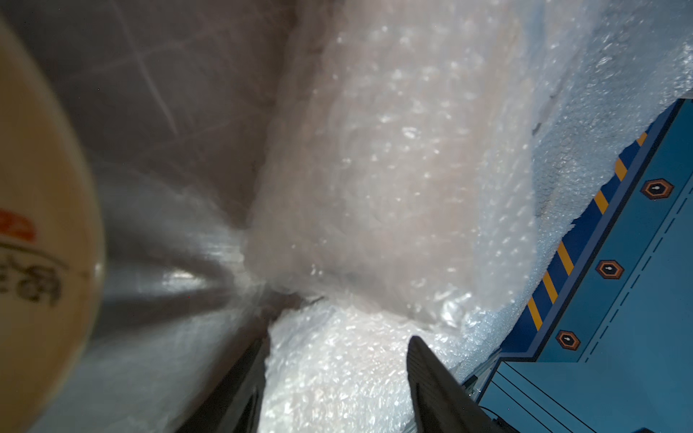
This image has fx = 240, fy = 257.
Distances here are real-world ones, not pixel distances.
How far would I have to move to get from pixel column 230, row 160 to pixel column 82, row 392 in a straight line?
About 8.8 cm.
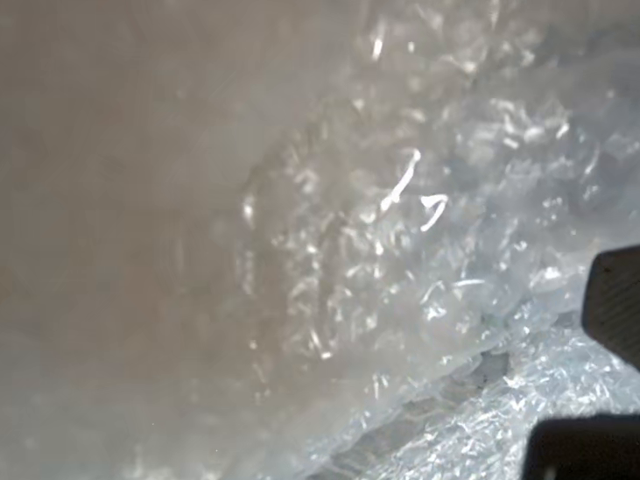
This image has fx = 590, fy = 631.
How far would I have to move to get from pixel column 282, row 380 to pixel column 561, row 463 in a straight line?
About 9.3 cm.
